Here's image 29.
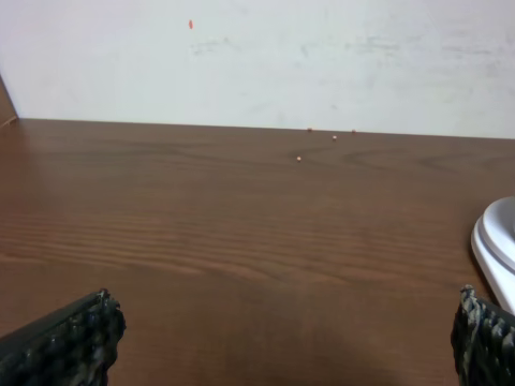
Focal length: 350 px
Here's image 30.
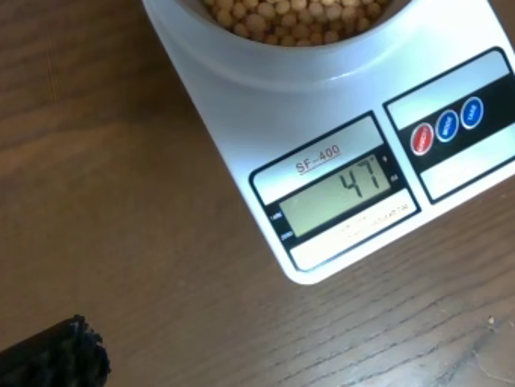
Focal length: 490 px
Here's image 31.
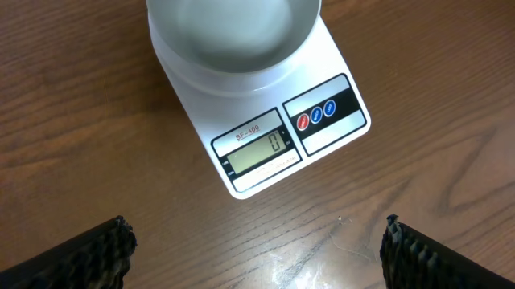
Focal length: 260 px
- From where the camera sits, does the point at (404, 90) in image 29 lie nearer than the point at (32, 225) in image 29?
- no
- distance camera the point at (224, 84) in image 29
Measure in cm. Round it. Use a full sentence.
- In camera coordinates, the point at (224, 84) in image 29 has a depth of 59 cm.
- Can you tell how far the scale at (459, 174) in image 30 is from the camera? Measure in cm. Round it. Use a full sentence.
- Seen from the camera, the scale at (459, 174) in image 30 lies at a depth of 23 cm.
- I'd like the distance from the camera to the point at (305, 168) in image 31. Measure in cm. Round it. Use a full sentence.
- The z-distance from the camera to the point at (305, 168) in image 31 is 26 cm.
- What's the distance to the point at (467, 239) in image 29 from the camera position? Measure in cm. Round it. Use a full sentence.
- The camera sees the point at (467, 239) in image 29 at a depth of 35 cm.
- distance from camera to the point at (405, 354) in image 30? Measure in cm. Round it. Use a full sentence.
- The depth of the point at (405, 354) in image 30 is 25 cm.
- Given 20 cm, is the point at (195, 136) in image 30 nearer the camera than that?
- no
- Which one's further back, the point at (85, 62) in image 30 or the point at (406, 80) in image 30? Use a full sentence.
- Checking the point at (85, 62) in image 30 against the point at (406, 80) in image 30, the farther from the camera turns out to be the point at (85, 62) in image 30.
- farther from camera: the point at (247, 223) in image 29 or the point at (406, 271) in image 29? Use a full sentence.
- Of the point at (247, 223) in image 29 and the point at (406, 271) in image 29, the one farther from the camera is the point at (247, 223) in image 29.
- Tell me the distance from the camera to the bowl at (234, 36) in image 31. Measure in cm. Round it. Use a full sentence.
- The range from the camera to the bowl at (234, 36) in image 31 is 22 cm.
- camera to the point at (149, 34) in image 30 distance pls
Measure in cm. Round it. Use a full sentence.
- Relative to the camera, the point at (149, 34) in image 30 sits at a depth of 26 cm.
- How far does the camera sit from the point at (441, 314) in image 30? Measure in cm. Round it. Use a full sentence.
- The camera sees the point at (441, 314) in image 30 at a depth of 25 cm.
